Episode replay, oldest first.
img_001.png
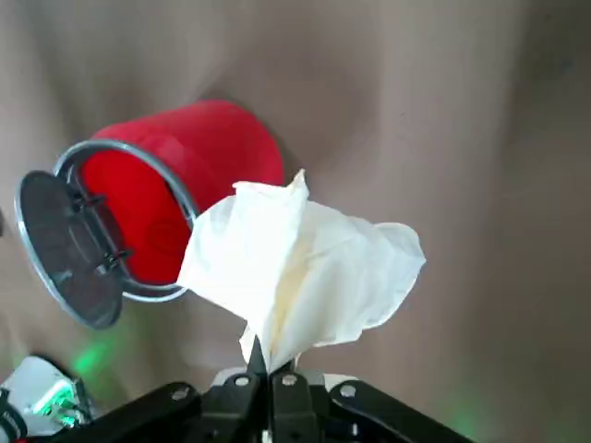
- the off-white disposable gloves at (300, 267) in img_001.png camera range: 137 millimetres
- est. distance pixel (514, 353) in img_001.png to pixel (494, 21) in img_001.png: 424 millimetres
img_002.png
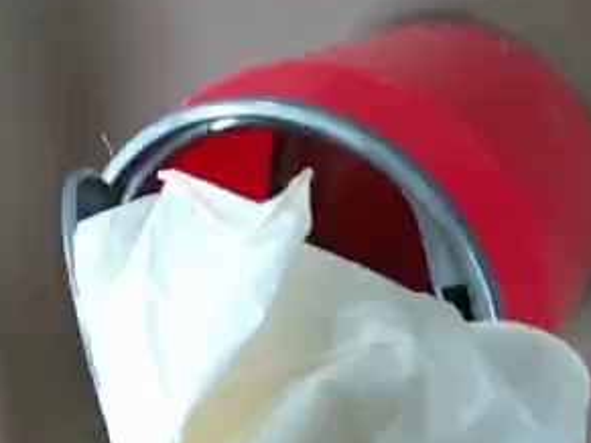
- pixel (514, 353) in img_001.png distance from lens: 497 millimetres
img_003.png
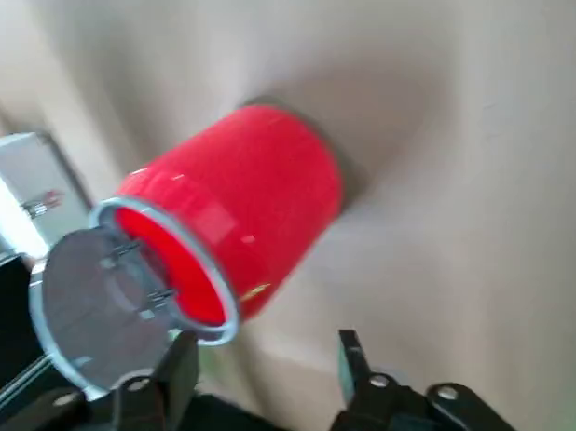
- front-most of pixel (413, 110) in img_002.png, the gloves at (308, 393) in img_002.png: The gloves at (308, 393) in img_002.png
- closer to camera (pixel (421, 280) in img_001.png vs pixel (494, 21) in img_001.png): Pixel (494, 21) in img_001.png
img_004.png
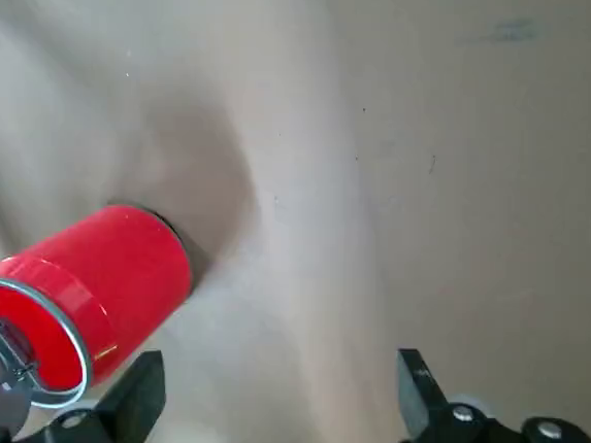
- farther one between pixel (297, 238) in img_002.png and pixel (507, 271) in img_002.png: Pixel (507, 271) in img_002.png
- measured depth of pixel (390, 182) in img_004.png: 458 millimetres
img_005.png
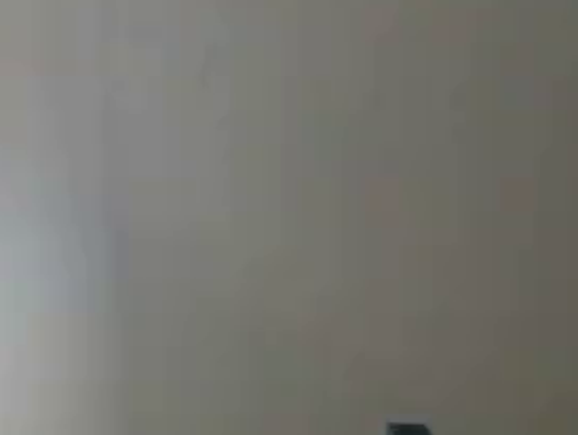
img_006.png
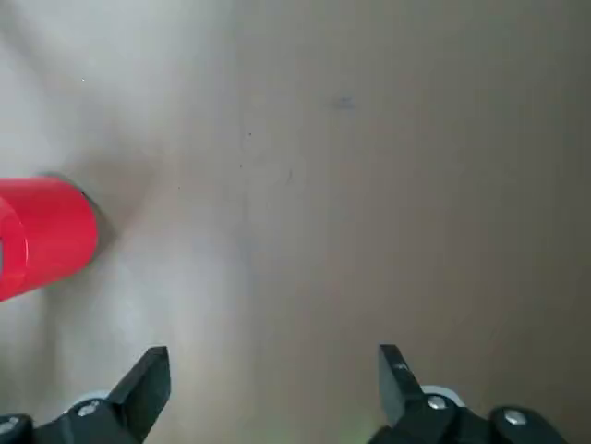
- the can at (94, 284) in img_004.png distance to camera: 430 millimetres
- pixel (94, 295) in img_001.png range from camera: 313 millimetres
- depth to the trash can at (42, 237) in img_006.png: 500 millimetres
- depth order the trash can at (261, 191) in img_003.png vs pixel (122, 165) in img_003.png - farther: Pixel (122, 165) in img_003.png
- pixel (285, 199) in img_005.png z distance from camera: 646 millimetres
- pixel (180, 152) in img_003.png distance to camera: 318 millimetres
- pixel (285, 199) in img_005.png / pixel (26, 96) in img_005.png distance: 218 millimetres
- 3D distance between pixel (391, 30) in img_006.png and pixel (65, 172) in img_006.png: 608 millimetres
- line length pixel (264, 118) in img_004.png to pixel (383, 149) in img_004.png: 146 millimetres
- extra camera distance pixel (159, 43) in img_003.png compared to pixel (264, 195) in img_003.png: 141 millimetres
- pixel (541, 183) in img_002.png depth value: 284 millimetres
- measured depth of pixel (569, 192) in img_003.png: 303 millimetres
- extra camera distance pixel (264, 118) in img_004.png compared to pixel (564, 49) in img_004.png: 111 millimetres
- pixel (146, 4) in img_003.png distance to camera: 423 millimetres
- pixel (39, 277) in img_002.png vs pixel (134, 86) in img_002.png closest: Pixel (134, 86) in img_002.png
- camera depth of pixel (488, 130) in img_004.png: 408 millimetres
